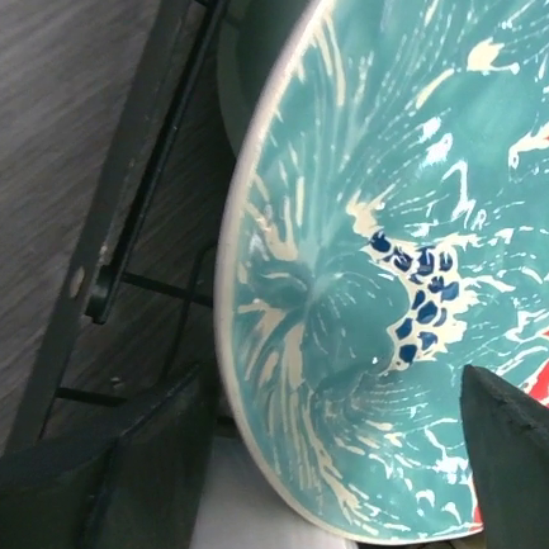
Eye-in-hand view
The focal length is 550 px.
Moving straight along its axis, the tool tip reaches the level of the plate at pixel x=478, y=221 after 34 mm.
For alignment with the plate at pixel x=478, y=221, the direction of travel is right.
